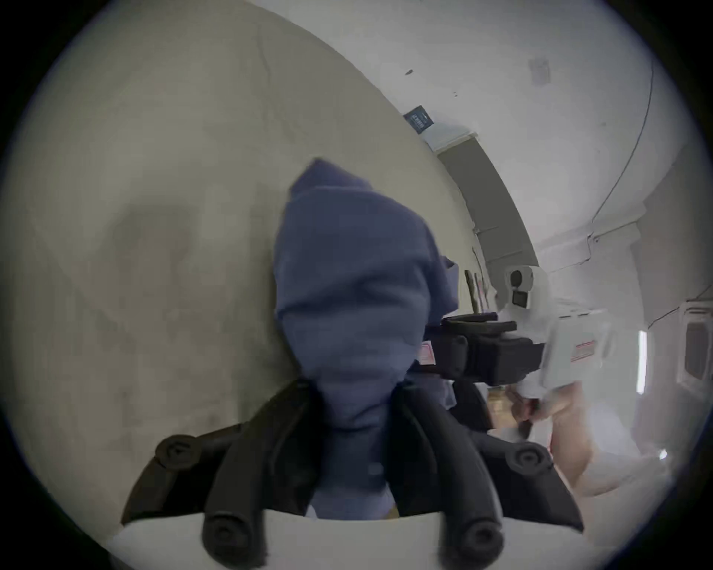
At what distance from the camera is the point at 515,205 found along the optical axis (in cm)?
84.4

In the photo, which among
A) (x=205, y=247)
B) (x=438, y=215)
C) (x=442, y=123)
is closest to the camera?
(x=205, y=247)

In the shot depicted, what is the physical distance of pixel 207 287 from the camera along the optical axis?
0.080 m

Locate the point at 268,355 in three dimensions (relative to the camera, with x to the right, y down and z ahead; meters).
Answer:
(-0.044, 0.035, 0.096)

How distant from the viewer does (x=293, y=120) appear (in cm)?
15.4

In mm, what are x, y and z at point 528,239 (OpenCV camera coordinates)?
(851, -230, 799)

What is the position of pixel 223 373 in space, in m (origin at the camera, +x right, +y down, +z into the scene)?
(-0.059, 0.038, 0.076)

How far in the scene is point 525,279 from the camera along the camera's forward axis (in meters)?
0.139

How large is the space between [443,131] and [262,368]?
5.010 feet

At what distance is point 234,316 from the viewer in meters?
0.088

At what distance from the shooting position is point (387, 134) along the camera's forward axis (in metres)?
0.379

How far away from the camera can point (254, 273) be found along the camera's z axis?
0.101 metres

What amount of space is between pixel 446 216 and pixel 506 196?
2.173 ft

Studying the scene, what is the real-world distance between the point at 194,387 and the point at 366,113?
48.2 centimetres

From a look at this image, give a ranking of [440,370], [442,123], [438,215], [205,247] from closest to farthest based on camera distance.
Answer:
1. [205,247]
2. [440,370]
3. [438,215]
4. [442,123]

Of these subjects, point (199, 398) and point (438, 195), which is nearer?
point (199, 398)

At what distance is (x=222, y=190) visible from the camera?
0.094 m

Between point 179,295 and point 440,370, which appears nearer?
point 179,295

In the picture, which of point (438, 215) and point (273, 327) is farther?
point (438, 215)

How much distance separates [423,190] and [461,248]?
28.0cm

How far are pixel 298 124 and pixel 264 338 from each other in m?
0.192

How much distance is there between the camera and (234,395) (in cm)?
7.6

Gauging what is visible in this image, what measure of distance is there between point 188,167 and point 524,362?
0.249 m
